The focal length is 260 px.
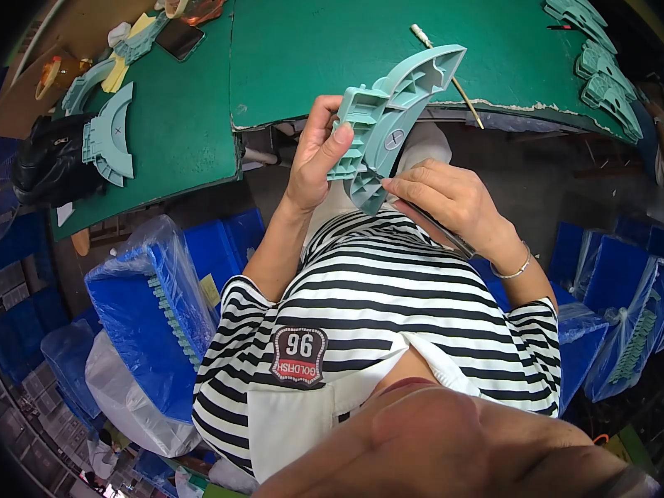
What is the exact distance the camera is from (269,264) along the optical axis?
0.343 m

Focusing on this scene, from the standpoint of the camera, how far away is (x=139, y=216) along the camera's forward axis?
128.6cm

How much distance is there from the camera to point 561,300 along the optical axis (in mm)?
618

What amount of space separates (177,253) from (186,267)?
0.051m

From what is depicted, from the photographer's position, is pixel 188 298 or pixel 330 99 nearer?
pixel 330 99

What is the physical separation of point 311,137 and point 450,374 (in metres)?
0.259

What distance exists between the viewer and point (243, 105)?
373mm

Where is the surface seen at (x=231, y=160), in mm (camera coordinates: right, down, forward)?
(-183, -159, 416)

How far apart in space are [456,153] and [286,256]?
1006 millimetres

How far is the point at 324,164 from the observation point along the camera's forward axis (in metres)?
0.218

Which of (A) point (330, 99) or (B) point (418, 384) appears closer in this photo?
(B) point (418, 384)

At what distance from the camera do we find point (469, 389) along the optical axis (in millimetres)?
180

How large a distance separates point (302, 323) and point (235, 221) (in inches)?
33.17

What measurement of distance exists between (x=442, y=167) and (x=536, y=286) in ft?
0.746

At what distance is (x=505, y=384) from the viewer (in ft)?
0.572

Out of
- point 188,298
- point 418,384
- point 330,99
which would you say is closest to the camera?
point 418,384

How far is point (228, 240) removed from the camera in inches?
35.64

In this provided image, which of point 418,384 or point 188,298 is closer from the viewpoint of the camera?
point 418,384

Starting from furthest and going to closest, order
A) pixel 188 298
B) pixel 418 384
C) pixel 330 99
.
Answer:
pixel 188 298
pixel 330 99
pixel 418 384

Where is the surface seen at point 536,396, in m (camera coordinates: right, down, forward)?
(0.199, 0.146, 0.157)

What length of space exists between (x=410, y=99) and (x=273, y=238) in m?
0.226

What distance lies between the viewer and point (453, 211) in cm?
20.1

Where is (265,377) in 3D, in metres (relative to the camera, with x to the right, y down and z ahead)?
(-0.056, 0.107, 0.188)
